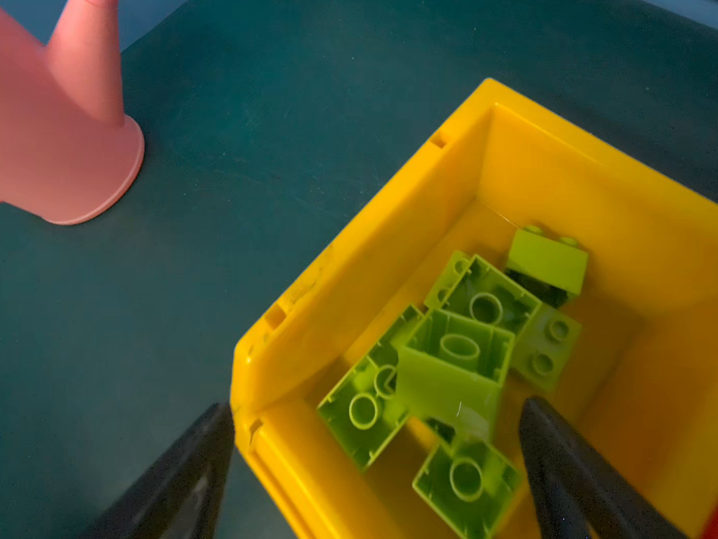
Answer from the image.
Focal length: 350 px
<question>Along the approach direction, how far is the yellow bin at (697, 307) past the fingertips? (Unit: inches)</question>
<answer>Around 2.0 inches</answer>
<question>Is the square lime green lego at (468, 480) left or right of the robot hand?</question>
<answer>Right</answer>
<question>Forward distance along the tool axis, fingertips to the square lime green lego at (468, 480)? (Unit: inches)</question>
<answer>Around 0.8 inches</answer>
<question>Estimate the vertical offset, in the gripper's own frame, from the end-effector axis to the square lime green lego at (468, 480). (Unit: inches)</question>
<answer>2.0 inches down</answer>
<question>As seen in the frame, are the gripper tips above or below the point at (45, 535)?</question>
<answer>Above</answer>
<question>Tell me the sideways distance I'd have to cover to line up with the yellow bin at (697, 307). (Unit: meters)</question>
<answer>0.130 meters right</answer>
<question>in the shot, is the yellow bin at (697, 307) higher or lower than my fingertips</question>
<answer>Higher</answer>
